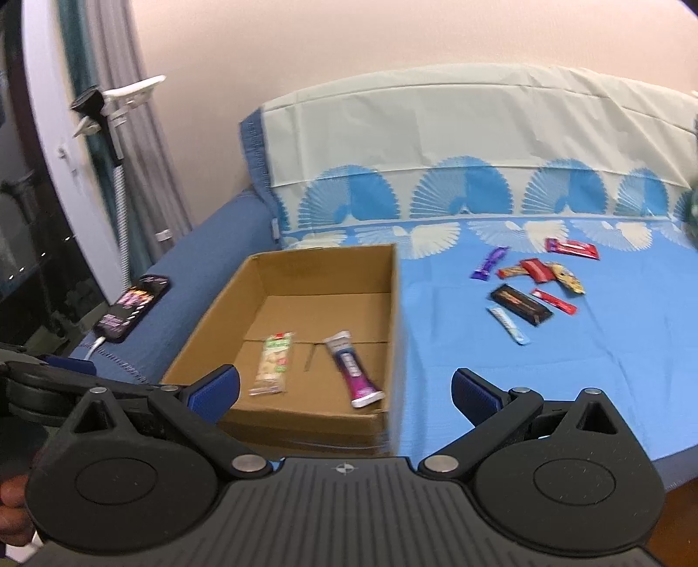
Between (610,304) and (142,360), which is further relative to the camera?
(610,304)

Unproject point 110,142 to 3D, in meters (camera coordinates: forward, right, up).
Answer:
(0.672, -0.666, 0.420)

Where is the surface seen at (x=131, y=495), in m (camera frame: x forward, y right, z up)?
(0.039, -0.038, -0.036)

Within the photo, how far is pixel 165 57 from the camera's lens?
2.666ft

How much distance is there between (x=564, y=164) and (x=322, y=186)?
2.156ft

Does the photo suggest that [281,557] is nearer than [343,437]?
Yes

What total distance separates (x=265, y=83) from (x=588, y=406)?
108.5cm

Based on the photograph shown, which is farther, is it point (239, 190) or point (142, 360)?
point (239, 190)

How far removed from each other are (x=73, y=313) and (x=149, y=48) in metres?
1.184

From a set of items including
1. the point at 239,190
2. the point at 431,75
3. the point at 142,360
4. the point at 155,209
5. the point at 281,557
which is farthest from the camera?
the point at 239,190

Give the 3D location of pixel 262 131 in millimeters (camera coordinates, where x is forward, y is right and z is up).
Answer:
(803, -231, 441)

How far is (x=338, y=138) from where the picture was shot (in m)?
0.777

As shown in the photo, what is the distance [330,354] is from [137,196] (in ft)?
2.688

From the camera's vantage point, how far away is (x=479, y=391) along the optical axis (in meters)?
0.106

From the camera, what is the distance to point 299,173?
82.7 cm

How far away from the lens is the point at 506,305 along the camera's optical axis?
1.798 ft

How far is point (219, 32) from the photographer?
752 millimetres

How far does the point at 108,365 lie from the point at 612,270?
3.175ft

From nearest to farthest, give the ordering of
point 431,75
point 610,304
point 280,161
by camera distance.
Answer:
point 610,304, point 431,75, point 280,161

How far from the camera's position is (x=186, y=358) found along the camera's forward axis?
1.354 ft

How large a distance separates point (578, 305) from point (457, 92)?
57.0cm

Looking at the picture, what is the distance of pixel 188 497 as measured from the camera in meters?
0.043

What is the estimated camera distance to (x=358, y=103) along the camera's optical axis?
732 millimetres
